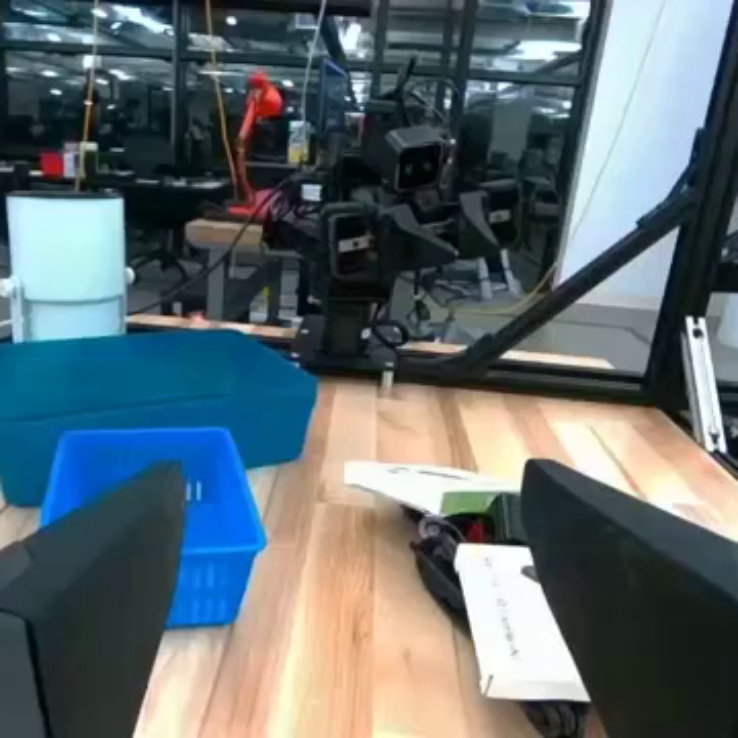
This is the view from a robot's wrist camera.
Question: How far should you strafe to line up with the blue basket at x=101, y=458?
Answer: 5.8 inches to the left

